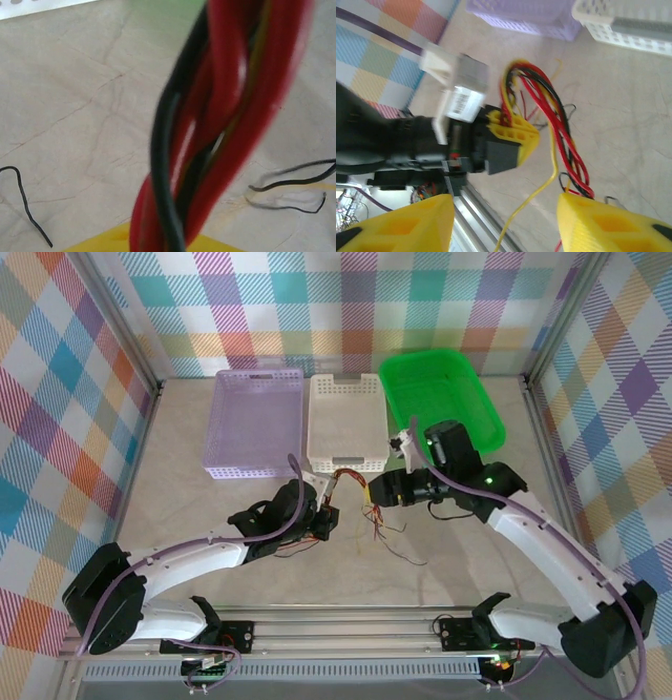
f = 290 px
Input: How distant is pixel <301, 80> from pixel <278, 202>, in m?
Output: 0.150 metres
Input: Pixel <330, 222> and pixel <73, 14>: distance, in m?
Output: 0.300 metres
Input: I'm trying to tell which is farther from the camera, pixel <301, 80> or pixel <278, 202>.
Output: Pixel <301, 80>
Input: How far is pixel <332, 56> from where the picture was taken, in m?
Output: 0.375 metres
